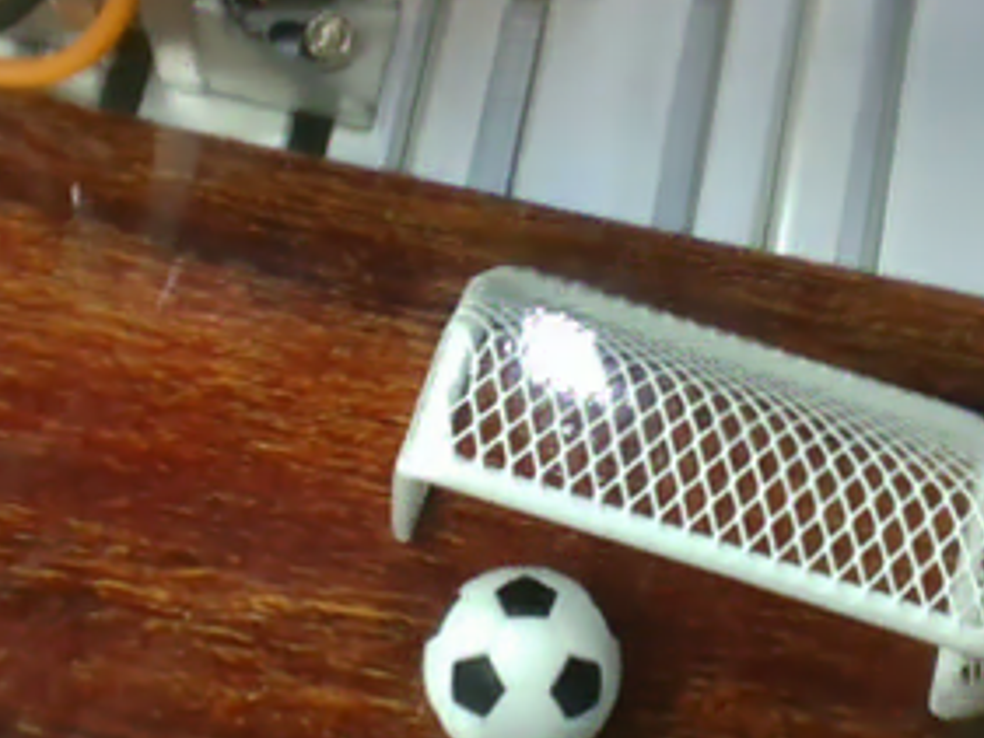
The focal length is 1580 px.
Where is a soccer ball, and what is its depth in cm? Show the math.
Location: (527, 655)
Opposite edges: (425, 664), (618, 664)
Span in the image = 618 - 425 = 193 px
Physical span: about 3.4 cm
Distance = focal length * physical span / span in the image = 1580 * 3.4 / 193 = 27.8 cm
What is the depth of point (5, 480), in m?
0.303
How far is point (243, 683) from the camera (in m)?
0.299
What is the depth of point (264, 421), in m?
0.312
